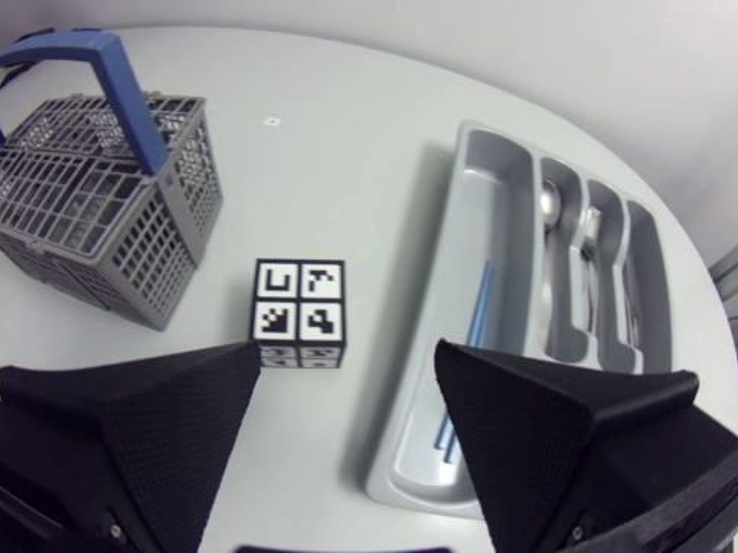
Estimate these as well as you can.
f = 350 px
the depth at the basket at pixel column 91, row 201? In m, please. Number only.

0.16

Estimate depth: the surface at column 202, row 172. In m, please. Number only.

0.24

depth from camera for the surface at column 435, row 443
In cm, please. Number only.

24

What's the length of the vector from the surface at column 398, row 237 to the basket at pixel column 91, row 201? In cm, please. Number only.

25

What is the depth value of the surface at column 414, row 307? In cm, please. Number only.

29

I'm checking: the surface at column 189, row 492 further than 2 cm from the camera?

yep

